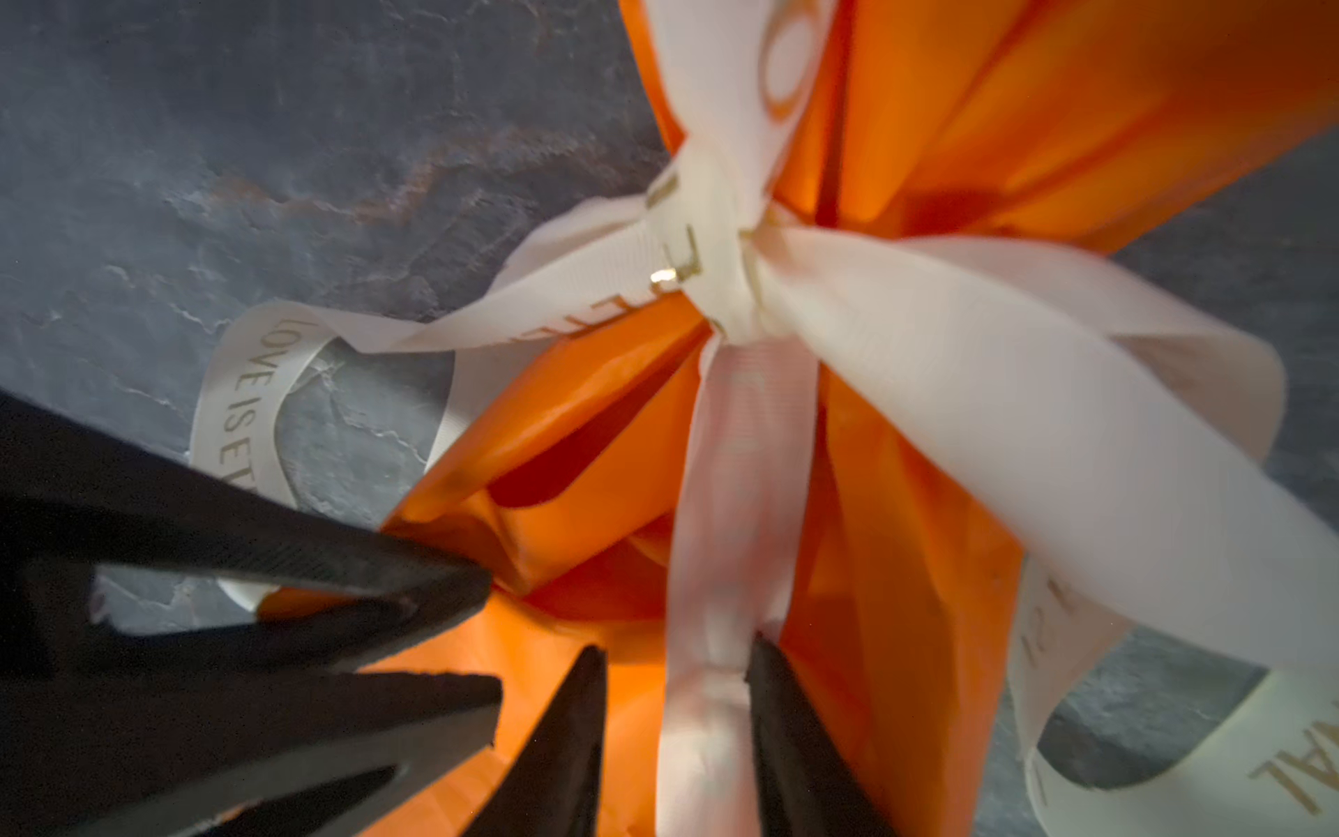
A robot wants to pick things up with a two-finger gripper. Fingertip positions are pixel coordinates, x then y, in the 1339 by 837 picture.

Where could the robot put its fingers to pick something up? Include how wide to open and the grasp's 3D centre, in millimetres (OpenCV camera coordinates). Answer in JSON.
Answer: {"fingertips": [[404, 278], [423, 387]], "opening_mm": 28, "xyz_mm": [-73, -18, 130]}

